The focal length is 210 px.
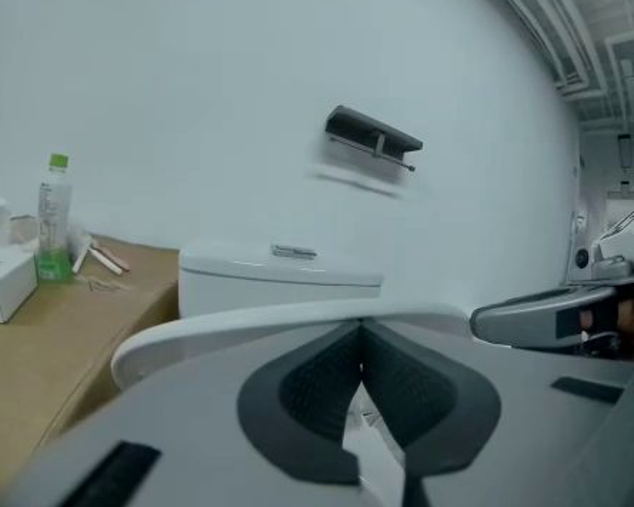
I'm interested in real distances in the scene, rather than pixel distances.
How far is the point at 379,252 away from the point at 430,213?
0.833 feet

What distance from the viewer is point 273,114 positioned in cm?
50.3

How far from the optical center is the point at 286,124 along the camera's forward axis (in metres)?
0.518

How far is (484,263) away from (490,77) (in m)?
0.996

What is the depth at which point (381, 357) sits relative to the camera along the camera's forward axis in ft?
0.301

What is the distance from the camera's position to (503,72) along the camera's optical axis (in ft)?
2.204

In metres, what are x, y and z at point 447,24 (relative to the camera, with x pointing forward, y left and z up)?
(0.533, -0.563, 1.044)

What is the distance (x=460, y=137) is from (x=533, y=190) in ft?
2.751

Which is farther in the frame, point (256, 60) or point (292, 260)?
point (256, 60)

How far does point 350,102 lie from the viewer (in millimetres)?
541

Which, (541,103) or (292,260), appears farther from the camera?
(541,103)

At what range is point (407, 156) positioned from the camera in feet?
2.075

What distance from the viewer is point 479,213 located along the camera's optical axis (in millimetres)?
790

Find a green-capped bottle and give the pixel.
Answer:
(52,219)

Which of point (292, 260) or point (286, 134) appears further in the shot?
point (286, 134)

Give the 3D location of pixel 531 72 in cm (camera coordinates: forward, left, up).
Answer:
(75.0, -156.6, 130.6)

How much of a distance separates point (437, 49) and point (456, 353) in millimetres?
1091

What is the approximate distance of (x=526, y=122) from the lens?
799 mm
